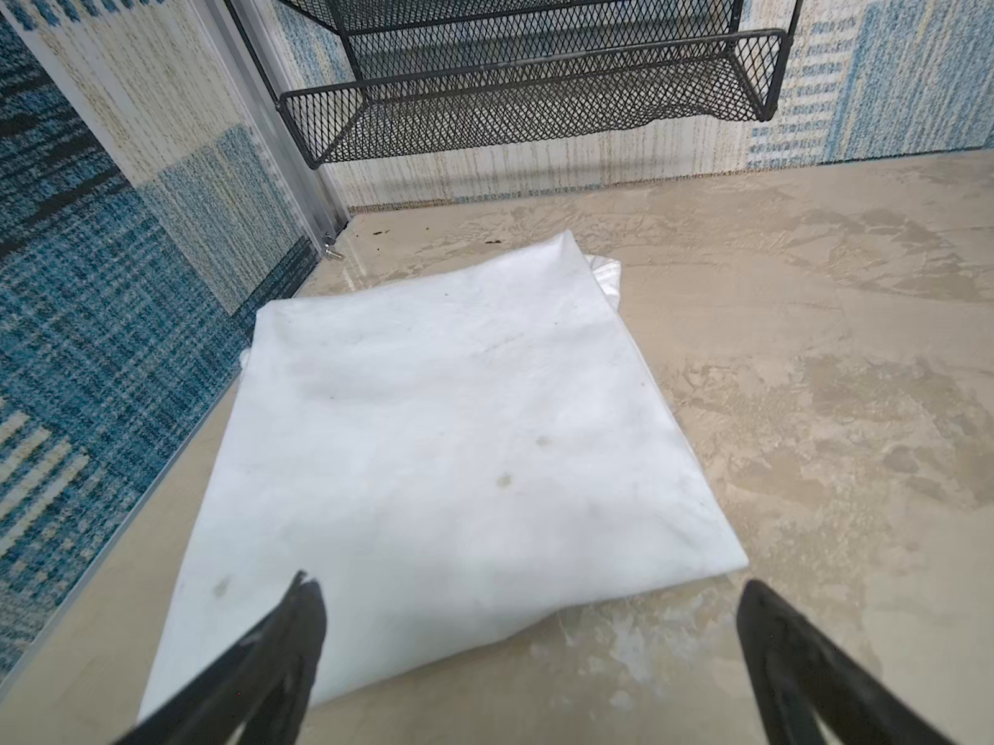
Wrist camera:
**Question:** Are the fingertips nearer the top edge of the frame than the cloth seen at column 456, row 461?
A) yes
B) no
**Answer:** B) no

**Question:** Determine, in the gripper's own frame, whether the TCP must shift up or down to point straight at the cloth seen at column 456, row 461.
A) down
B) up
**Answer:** A) down

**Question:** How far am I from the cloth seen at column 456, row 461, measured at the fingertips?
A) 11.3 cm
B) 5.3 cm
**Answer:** A) 11.3 cm

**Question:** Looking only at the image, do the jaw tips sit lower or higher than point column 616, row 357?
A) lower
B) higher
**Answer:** A) lower

